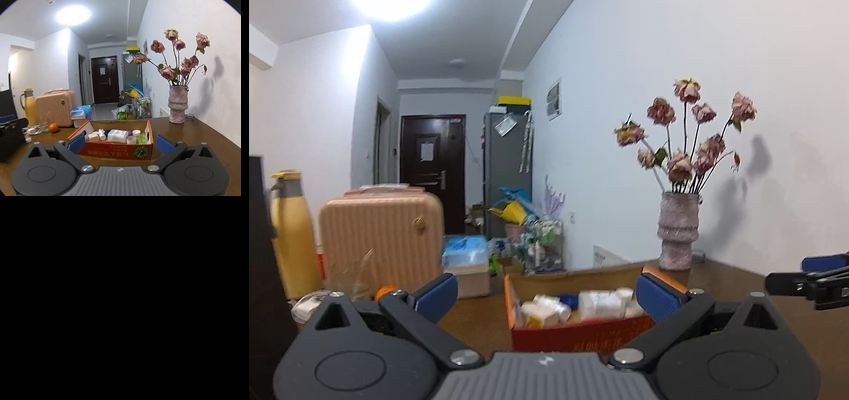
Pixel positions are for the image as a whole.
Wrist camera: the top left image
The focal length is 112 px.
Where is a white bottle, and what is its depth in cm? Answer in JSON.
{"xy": [117, 136], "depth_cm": 47.8}
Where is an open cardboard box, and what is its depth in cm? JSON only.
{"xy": [114, 152], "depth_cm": 37.4}
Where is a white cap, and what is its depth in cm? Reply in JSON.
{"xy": [136, 132], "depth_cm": 54.9}
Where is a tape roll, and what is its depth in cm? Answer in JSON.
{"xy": [131, 139], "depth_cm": 48.9}
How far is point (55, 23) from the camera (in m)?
1.831
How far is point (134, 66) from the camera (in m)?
3.002
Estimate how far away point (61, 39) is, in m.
2.359
